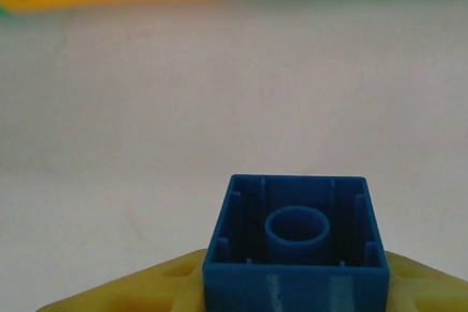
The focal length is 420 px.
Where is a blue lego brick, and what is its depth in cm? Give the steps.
Position in the image: (297, 270)
Endpoints: (203, 276), (388, 276)
Size in the image = 388 - 203 = 185 px
True size ≈ 3.2 cm
Depth = focal length · true size / size in the image = 420 · 3.2 / 185 = 7.3 cm
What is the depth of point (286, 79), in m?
0.22
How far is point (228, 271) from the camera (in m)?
0.07
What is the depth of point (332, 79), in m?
0.21
